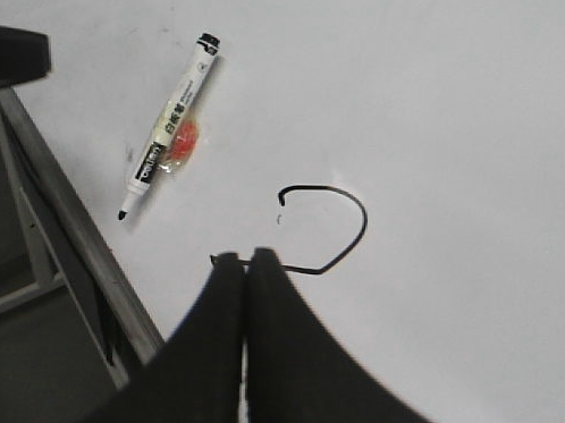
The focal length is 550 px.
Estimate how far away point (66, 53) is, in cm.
51.3
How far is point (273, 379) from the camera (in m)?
0.070
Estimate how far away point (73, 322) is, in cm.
134.6
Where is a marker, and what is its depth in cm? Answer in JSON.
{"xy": [207, 45], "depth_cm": 36.7}
